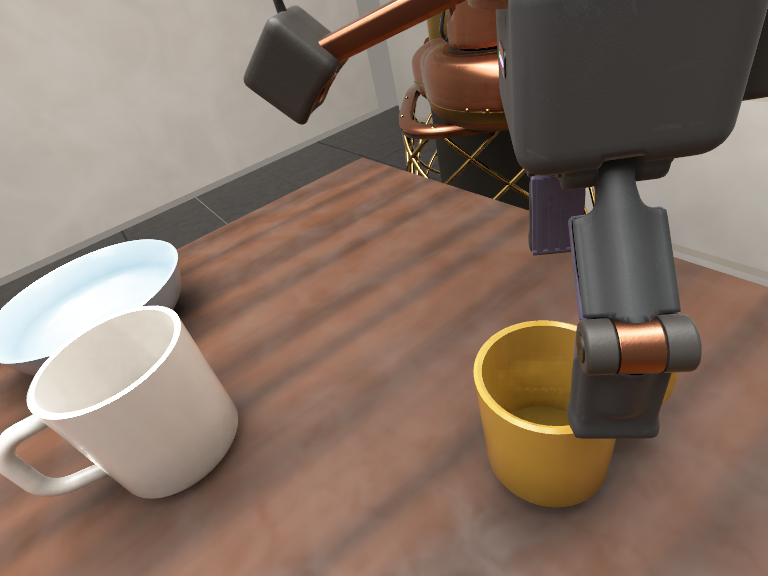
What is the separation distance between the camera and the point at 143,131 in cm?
275.8

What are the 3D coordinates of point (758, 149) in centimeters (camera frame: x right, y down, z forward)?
(98.4, -36.4, 114.7)

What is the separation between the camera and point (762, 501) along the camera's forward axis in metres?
0.215

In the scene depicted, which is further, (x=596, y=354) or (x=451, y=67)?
(x=451, y=67)

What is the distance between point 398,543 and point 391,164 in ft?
8.619

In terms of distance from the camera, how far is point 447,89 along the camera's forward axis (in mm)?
659

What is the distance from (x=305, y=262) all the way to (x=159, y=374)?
0.822 feet

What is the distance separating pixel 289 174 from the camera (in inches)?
115.81

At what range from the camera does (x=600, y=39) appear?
9.5cm

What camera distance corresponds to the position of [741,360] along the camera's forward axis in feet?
0.909

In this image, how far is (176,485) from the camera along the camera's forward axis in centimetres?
28.1

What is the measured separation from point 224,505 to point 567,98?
0.289 metres

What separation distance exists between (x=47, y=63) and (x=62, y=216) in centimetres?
85.1

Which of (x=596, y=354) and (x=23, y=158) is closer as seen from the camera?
(x=596, y=354)

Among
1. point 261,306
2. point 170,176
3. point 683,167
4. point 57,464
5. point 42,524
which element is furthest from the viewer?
point 170,176

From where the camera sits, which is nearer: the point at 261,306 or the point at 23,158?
the point at 261,306

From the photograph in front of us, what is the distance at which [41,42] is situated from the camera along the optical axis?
2.326m

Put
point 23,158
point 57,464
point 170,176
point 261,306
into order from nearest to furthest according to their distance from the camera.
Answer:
point 57,464 < point 261,306 < point 23,158 < point 170,176

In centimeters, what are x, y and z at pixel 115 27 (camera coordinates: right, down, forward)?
(-152.5, -148.0, 248.1)

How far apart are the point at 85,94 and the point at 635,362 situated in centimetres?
320.4

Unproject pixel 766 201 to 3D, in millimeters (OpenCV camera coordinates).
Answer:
(1045, -236, 1193)

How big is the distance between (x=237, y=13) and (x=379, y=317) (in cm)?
316.2

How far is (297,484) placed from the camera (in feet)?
0.905
